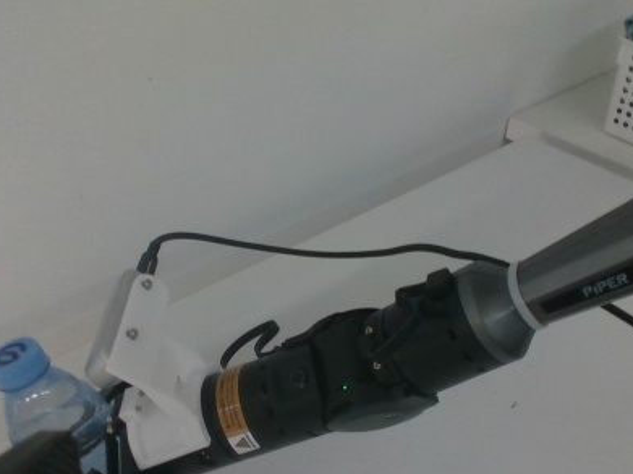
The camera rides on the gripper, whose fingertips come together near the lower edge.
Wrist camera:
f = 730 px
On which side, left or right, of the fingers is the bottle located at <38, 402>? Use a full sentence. With the gripper as reference, the bottle located at <38, 402> sits to the left.
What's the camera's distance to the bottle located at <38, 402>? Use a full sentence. The depth at the bottle located at <38, 402> is 40.7 centimeters.
